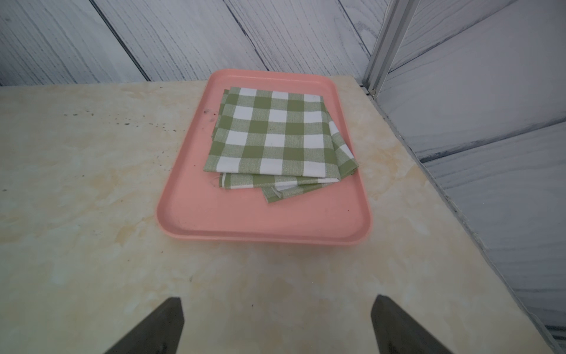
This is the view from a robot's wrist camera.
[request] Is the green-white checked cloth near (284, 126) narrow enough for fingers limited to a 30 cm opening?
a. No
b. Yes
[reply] b
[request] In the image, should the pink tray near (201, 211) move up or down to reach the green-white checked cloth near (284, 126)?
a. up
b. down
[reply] a
